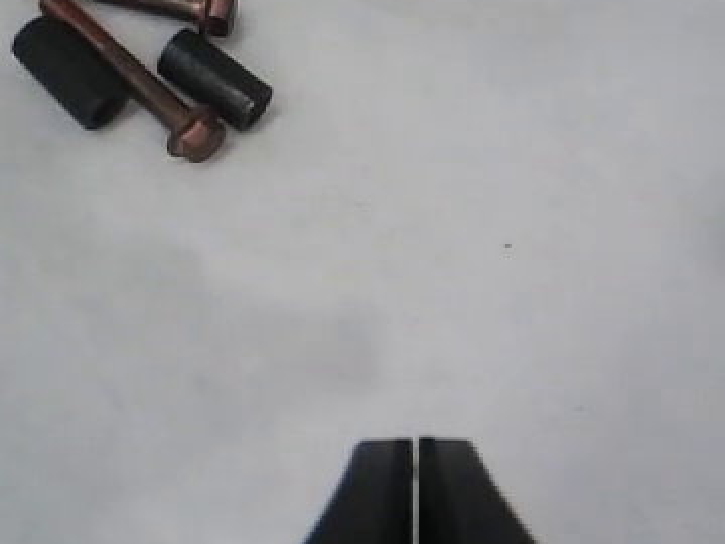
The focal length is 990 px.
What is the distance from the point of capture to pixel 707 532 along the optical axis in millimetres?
316

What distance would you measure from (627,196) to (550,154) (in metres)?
0.03

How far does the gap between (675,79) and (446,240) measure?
0.11 meters

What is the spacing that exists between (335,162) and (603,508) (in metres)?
0.14

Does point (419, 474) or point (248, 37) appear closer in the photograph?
point (419, 474)

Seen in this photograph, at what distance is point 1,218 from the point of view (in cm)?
30.7

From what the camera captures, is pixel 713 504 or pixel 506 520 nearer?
pixel 506 520

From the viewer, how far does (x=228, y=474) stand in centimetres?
29.7

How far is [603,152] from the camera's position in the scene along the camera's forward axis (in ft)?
1.15

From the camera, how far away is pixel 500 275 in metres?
0.33

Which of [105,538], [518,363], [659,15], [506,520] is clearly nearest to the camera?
[506,520]

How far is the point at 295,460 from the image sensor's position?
30.1 centimetres

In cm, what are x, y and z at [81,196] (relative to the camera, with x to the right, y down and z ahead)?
(-8.7, -2.4, 31.3)

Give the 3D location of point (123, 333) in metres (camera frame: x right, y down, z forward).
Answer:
(-0.072, 0.018, 0.304)

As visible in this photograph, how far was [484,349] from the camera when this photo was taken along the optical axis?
0.32 metres

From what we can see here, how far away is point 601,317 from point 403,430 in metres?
0.08

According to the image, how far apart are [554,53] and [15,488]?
0.23 m

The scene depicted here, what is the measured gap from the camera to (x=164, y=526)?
289 millimetres

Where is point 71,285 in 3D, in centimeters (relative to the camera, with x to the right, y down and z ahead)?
(-8.7, 0.4, 30.5)

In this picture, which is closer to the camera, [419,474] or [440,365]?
[419,474]

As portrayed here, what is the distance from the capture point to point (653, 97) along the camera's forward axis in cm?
36.2

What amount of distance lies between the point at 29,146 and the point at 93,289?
51mm

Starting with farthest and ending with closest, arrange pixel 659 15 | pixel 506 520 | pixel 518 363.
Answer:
pixel 659 15
pixel 518 363
pixel 506 520
